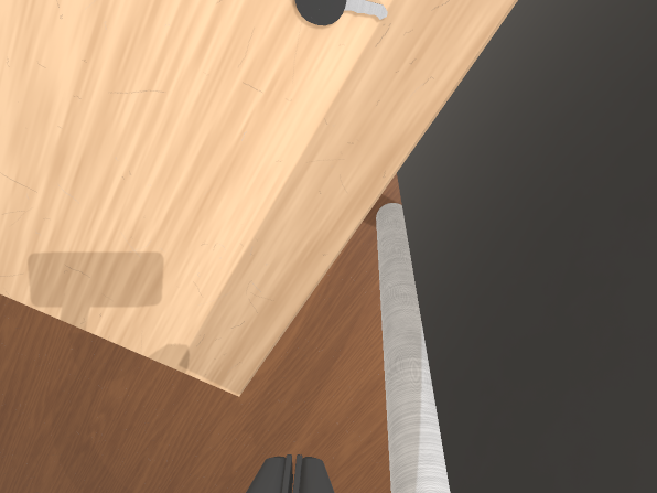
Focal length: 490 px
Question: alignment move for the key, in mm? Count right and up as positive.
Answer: [6, 84]

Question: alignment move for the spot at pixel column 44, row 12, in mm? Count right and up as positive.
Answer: [-147, 81]

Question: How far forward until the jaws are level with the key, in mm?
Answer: 207

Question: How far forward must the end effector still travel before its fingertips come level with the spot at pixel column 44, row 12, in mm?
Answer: 214

